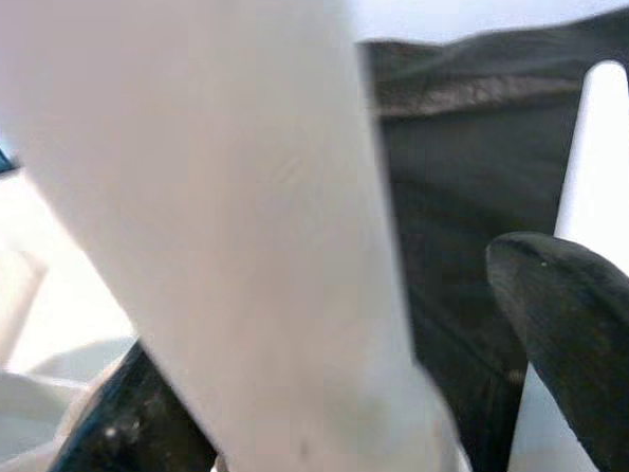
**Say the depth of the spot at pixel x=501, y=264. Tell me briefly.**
Depth: 88 mm.

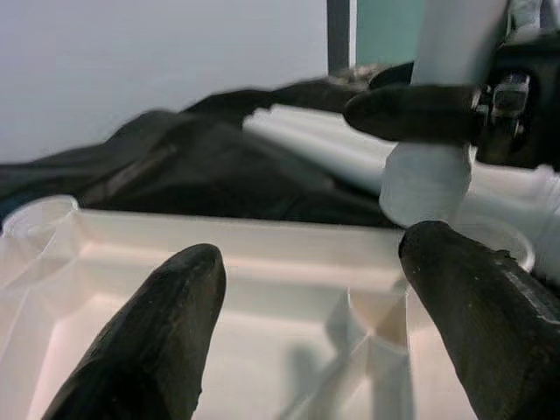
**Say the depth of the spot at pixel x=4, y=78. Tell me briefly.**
Depth: 429 mm.

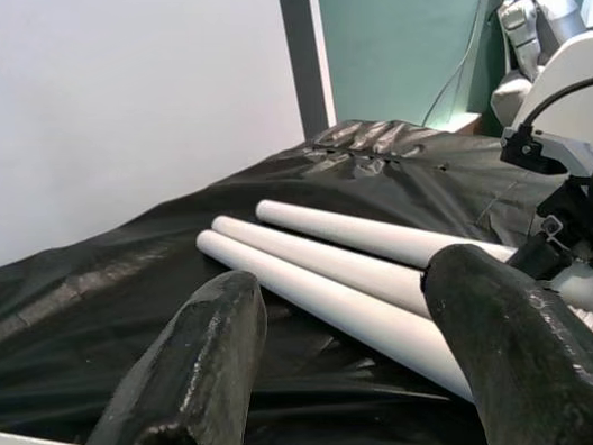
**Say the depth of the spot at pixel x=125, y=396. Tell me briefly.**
Depth: 63 mm.

